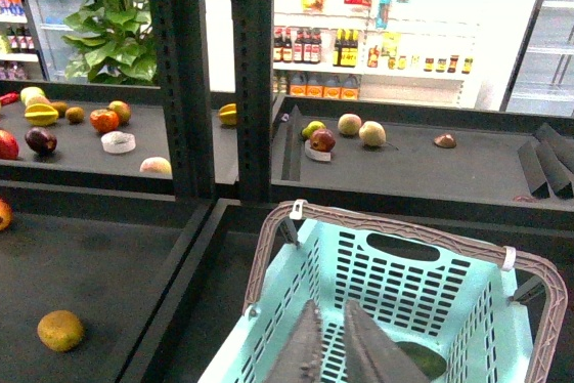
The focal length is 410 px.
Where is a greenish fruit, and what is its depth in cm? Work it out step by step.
Pixel: (59, 330)
Edges: (46, 315), (76, 346)
Size in the image = √((76 − 46)² + (346 − 315)²) = 43 px
Physical size ≈ 6.9 cm
Distance = focal length × physical size ÷ size in the image = 410 × 6.9 ÷ 43 = 65.8 cm
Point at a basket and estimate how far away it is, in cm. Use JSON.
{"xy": [409, 291], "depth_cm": 64.9}
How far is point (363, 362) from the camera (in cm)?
8.1
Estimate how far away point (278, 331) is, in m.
0.53
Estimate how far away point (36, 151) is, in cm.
124.6
